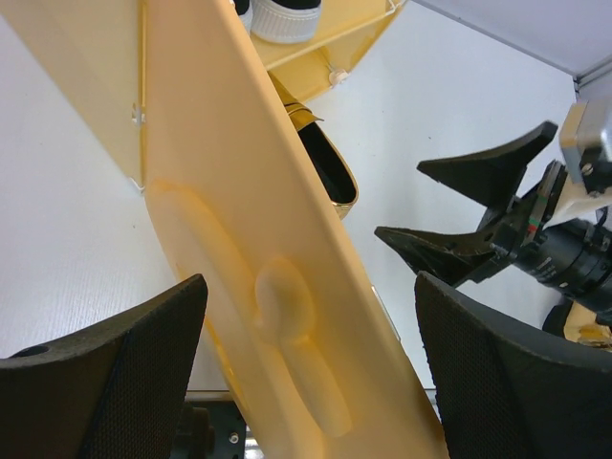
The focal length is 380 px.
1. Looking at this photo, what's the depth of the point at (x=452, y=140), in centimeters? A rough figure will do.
67cm.
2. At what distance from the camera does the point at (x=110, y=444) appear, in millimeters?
83mm.
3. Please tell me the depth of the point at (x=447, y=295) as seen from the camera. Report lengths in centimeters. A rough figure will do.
11cm.
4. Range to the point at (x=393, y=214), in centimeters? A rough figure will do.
58cm.
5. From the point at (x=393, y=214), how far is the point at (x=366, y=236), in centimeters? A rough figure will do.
6cm.
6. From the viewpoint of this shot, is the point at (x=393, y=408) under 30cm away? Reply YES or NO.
YES.
